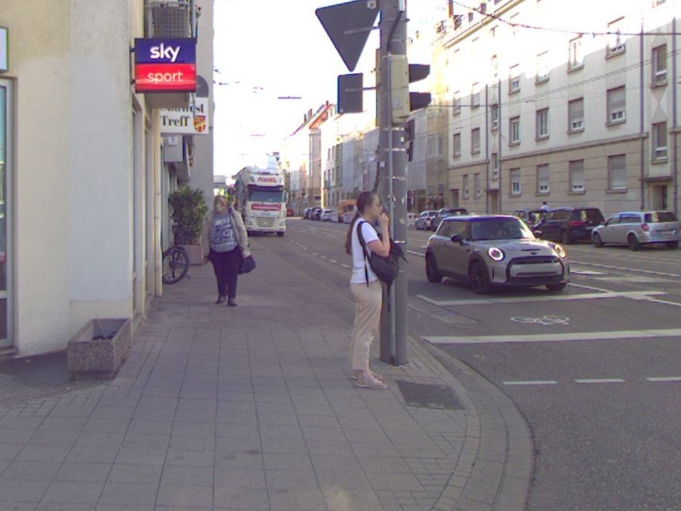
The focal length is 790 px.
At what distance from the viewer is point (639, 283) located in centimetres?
1578

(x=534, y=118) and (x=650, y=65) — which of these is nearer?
(x=650, y=65)

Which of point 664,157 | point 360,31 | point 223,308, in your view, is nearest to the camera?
point 360,31

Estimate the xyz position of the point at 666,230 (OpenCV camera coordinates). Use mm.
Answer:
(11996, -974, 31527)

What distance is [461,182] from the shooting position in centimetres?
6347

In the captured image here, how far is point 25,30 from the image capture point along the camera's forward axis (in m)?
7.25

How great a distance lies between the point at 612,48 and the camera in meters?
41.2

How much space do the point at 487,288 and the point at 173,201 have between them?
26.5 ft

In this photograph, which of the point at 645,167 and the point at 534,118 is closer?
the point at 645,167

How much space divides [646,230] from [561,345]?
24003 millimetres

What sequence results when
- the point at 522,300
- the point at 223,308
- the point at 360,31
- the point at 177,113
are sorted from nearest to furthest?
the point at 360,31
the point at 223,308
the point at 177,113
the point at 522,300

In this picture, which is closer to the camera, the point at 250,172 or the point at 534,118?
the point at 250,172

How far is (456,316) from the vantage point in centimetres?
1222

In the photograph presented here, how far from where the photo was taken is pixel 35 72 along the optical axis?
737 cm

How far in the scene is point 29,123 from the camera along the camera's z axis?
7345mm

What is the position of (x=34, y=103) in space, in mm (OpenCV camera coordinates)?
(-3009, -1426, 7379)

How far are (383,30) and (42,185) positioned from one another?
3722 millimetres

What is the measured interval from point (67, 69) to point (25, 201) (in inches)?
55.1

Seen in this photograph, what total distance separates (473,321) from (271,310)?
2.92 meters

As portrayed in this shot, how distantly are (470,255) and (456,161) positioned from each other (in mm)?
49071

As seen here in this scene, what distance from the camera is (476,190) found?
198 feet

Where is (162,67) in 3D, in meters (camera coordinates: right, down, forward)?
(-1.86, -1.89, 8.00)

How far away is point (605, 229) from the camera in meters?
34.5
